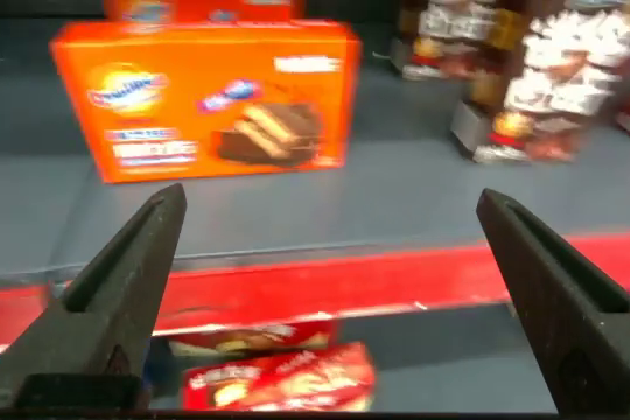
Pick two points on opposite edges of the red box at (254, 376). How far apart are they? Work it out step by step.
Actual size ≈ 25.5 cm
Edges: (186, 376), (375, 376)
Size in pixels = 375 - 186 = 189 px
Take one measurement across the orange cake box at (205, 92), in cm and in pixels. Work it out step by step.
Actual size ≈ 10.4 cm
Edges: (205, 24), (207, 175)
Size in pixels = √((207 - 205)² + (175 - 24)²) = 151 px
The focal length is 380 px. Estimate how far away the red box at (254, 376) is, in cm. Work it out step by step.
Distance from the camera = focal length × actual size / size in pixels = 380 × 25.5 / 189 = 51.3 cm
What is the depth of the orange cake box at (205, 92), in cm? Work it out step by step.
Distance from the camera = focal length × actual size / size in pixels = 380 × 10.4 / 151 = 26.2 cm
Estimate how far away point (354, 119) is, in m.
0.361
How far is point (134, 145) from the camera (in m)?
0.262
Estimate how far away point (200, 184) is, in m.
0.283
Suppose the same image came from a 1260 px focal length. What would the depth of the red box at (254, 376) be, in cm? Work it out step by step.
Distance from the camera = focal length × actual size / size in pixels = 1260 × 25.5 / 189 = 170.0 cm
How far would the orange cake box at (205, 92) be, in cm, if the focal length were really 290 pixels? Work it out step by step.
Distance from the camera = focal length × actual size / size in pixels = 290 × 10.4 / 151 = 20.0 cm
